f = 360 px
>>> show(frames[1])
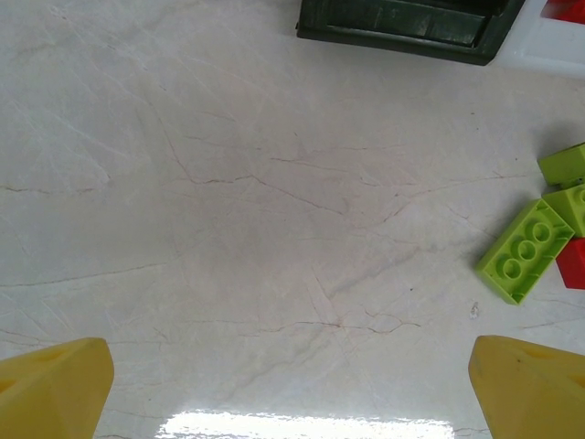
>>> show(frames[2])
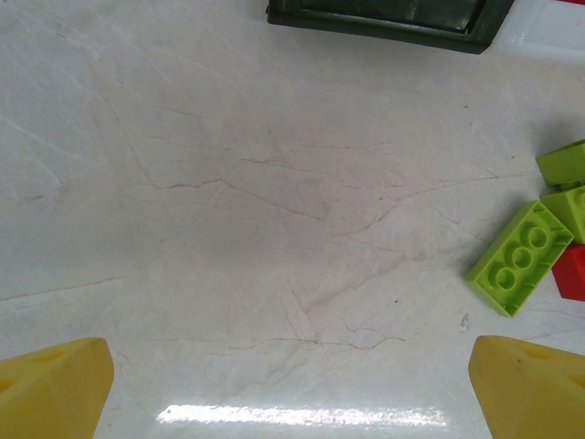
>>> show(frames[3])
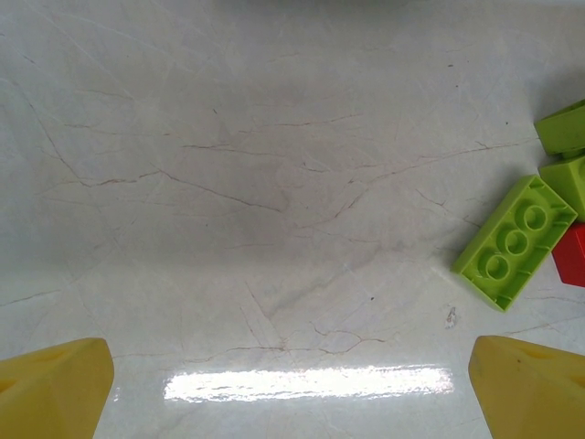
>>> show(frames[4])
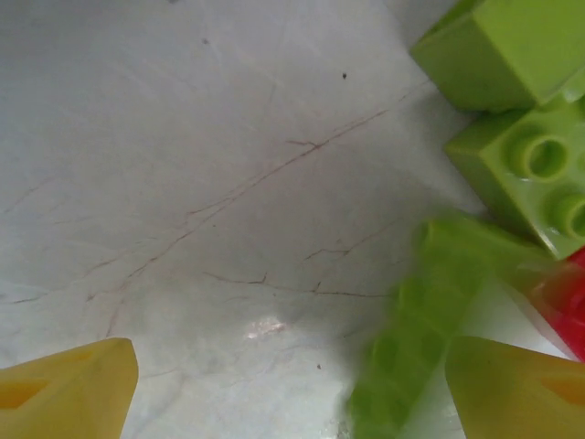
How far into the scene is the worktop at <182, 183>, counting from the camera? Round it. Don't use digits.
nine centimetres

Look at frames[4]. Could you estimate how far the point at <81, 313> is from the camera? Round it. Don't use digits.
ten centimetres

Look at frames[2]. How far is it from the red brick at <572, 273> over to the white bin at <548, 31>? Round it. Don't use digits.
thirteen centimetres

